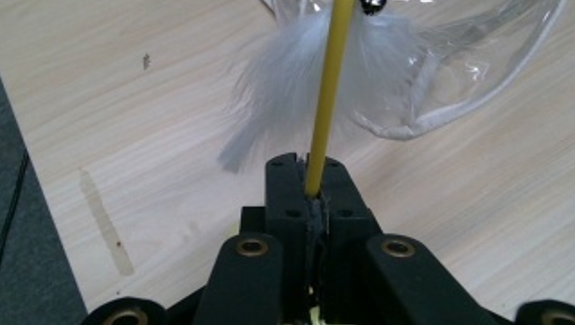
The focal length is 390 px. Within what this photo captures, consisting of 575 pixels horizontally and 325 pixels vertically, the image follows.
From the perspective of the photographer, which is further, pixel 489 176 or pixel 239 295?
pixel 489 176

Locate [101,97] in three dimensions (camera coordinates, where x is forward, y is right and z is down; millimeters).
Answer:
(304, -150, -52)

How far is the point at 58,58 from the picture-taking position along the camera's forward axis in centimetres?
31.7

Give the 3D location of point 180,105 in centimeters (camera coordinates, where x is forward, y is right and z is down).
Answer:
(30.4, -8.5, -4.5)

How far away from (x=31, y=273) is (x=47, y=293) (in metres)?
0.06

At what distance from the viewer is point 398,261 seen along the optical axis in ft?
0.23

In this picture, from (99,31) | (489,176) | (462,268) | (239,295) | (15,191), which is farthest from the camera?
(15,191)

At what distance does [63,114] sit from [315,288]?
28.6 cm

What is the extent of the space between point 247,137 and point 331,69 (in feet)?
0.70

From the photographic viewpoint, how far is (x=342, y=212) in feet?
0.28

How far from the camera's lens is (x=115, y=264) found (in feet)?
0.84

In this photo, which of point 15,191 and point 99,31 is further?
point 15,191

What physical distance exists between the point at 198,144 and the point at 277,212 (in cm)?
21.7

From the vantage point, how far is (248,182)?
11.12 inches

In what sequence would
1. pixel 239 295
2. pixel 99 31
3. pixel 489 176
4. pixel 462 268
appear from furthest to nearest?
pixel 99 31 → pixel 489 176 → pixel 462 268 → pixel 239 295

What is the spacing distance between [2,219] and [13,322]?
0.24 metres

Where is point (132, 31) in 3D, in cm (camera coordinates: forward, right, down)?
(32.9, -13.5, -11.3)

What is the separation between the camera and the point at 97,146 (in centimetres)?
28.8

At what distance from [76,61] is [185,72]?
94 millimetres

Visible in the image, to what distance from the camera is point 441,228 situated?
0.28 meters

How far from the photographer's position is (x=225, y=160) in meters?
0.29

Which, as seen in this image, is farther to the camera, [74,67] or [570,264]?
[74,67]

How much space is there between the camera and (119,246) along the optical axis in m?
0.26
